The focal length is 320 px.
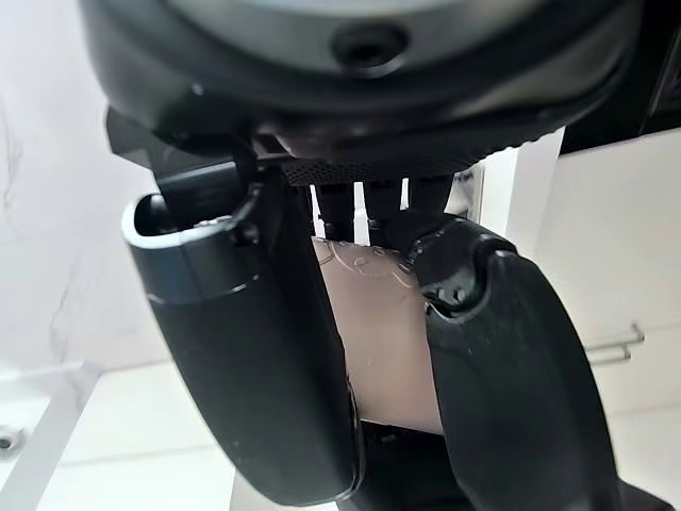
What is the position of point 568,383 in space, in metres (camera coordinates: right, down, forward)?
(0.049, 0.025, 0.068)

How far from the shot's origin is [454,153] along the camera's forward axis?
0.069 m

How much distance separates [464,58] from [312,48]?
22 millimetres

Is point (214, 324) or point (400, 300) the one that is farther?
point (400, 300)

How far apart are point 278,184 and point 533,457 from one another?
0.077m

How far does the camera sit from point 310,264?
68mm

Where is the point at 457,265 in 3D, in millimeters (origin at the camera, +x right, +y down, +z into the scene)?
(28, -1, 75)

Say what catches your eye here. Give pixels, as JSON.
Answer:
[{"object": "cup", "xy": [384, 342]}]

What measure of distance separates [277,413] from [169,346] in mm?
25

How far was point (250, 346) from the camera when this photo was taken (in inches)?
2.35

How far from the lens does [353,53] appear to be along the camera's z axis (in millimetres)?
45

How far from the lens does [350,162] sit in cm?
6.4

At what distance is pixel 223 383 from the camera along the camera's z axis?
61 millimetres

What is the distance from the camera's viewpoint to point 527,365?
67 mm

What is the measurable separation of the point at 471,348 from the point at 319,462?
4.2 cm

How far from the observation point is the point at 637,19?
0.051 m

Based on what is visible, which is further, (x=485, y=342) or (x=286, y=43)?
(x=485, y=342)

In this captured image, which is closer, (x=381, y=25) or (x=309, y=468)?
(x=381, y=25)
